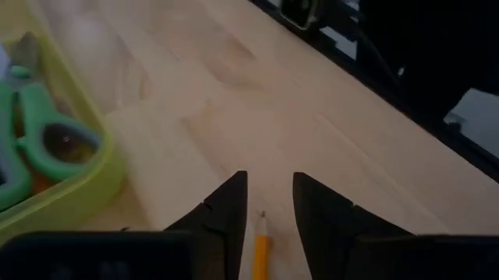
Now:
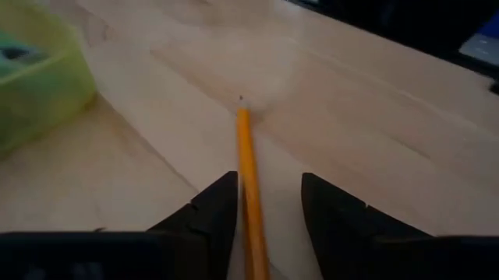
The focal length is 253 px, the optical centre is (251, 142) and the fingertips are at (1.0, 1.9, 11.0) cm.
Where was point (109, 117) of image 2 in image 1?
[132, 205]
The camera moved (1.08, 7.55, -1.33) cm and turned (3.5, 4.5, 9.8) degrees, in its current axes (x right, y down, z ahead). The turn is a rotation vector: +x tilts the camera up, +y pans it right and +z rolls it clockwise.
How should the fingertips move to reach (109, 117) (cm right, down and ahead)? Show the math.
Match in image 1: (132, 205)
Lens distortion: small
Without the rotation = (132, 205) rotated by (-3.5, -4.5, -9.8) degrees = (119, 247)
Shift in y = 247 - 117 = 130 px
Pixels from centre = 247 - 142 = 105 px
Depth = (focal length × move down - pixels from centre × move ahead) / shift = (253 × 7.55 - 105 × (-1.33)) / 130 = (1910.15 - (-139.65)) / 130 = 2049.8 / 130 = 15.8 cm
Right of the camera = (x - centre x) × depth / focal length = (109 - 251) × 15.8 / 253 = -8.9 cm
Down from the camera = (y - centre y) × depth / focal length = (117 - 142) × 15.8 / 253 = -1.6 cm
From the fingertips = (right, down, depth) - fingertips = (-8.9, -1.6, 15.8) - (1.0, 1.9, 11.0) = (-9.9, -3.5, 4.8) cm
Between the fingers? no
